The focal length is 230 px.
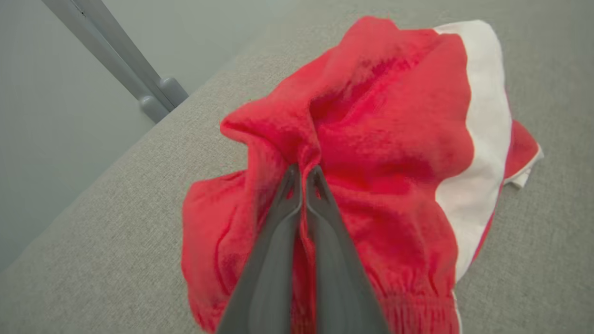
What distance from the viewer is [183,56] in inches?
20.38

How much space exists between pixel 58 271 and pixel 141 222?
76mm

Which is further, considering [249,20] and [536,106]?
[249,20]

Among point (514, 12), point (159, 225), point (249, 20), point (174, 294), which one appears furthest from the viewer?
point (249, 20)

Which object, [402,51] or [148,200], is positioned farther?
[148,200]

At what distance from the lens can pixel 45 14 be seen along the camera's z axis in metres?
0.310

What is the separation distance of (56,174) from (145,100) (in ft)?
0.690

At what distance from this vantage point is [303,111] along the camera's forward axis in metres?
0.100

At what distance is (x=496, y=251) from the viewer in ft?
0.458

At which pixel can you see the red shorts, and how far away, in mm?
(387, 150), 110 mm

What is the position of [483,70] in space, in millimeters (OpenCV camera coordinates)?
(107, -56, 128)

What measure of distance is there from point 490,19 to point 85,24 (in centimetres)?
60.2

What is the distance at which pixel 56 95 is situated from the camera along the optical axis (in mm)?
360

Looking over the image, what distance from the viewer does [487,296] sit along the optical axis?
5.07 inches

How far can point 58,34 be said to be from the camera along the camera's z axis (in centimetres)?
33.2

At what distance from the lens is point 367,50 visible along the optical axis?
120 millimetres

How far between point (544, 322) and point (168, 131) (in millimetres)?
327

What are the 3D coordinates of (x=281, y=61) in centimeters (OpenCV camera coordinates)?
(-1.8, -13.0, 28.0)
